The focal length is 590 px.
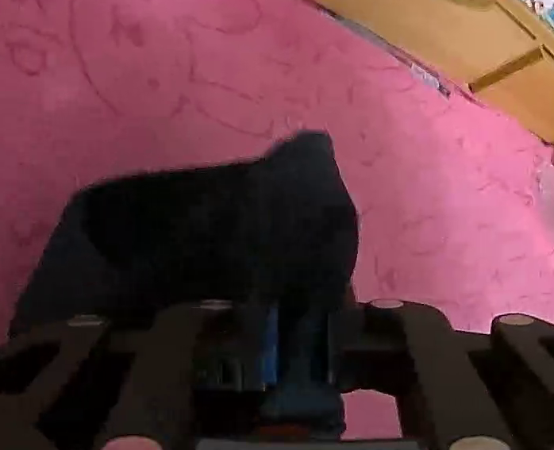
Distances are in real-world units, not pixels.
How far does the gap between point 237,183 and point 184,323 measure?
0.226 feet

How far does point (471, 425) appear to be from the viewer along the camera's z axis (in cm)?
6.5

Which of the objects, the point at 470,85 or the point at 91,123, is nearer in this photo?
the point at 91,123

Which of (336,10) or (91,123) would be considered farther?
(336,10)

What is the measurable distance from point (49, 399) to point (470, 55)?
398mm

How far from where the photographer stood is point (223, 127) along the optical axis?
0.235 m

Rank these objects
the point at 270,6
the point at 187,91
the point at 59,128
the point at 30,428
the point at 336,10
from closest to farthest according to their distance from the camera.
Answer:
the point at 30,428, the point at 59,128, the point at 187,91, the point at 270,6, the point at 336,10

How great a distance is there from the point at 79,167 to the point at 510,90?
376 millimetres

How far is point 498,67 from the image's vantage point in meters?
0.424

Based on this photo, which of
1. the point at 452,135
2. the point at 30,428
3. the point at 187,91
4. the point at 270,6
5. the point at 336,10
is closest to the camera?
the point at 30,428

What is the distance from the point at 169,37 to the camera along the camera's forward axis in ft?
0.738

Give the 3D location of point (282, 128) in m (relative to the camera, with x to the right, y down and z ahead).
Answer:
(0.003, -0.043, 0.261)

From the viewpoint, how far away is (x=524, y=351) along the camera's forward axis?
0.271 ft

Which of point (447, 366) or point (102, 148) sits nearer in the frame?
point (447, 366)

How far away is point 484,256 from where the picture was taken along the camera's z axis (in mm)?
377

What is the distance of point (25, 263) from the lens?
158 millimetres

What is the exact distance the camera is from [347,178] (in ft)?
0.938

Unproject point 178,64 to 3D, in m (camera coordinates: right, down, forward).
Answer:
(-0.039, -0.062, 0.226)

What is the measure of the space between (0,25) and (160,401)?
150 mm

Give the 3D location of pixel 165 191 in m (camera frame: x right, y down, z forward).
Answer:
(-0.030, -0.009, 0.157)

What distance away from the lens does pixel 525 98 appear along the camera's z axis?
0.464 meters

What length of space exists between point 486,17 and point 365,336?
12.82 inches

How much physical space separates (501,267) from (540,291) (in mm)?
72
